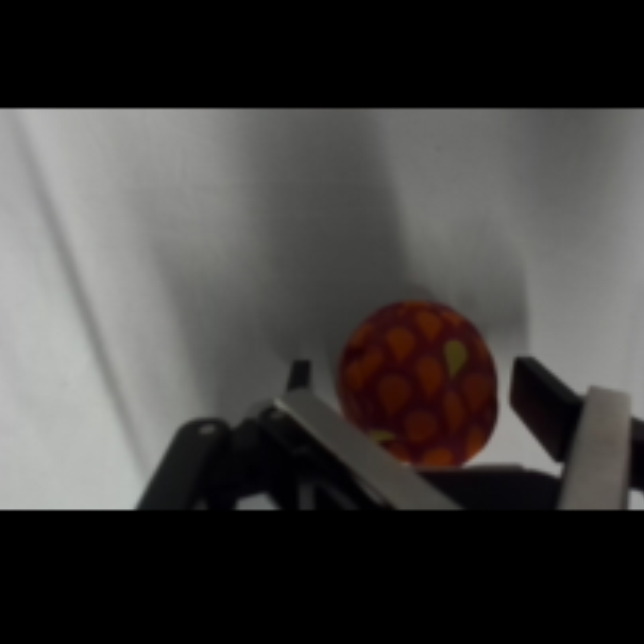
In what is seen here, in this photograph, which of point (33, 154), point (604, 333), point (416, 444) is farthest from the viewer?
point (604, 333)

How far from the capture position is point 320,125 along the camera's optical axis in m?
0.157

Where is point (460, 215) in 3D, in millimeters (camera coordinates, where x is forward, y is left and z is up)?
(165, -61, 47)

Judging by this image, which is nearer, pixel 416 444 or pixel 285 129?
pixel 416 444

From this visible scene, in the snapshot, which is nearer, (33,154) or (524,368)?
(524,368)

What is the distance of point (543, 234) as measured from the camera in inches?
6.61

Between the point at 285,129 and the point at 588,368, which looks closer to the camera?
the point at 285,129

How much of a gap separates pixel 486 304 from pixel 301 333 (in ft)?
0.280

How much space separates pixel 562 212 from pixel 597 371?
0.079 m

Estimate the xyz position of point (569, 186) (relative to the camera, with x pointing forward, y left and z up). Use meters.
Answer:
(0.164, -0.108, 0.060)

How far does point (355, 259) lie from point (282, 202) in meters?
0.040

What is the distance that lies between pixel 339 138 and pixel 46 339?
152 mm

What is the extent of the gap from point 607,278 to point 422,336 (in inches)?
4.18

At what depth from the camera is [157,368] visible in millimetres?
175

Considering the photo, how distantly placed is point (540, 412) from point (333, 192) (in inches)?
4.50

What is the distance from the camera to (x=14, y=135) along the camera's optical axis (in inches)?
6.09

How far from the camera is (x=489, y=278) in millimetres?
171

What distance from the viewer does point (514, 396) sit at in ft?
0.462

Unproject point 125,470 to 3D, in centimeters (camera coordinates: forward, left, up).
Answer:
(18.5, 9.1, -6.9)

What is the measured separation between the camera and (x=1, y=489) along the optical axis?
0.185 m

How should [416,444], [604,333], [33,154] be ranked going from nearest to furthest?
[416,444] → [33,154] → [604,333]

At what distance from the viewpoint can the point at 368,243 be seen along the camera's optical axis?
167mm

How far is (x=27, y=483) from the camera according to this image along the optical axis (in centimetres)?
18.5
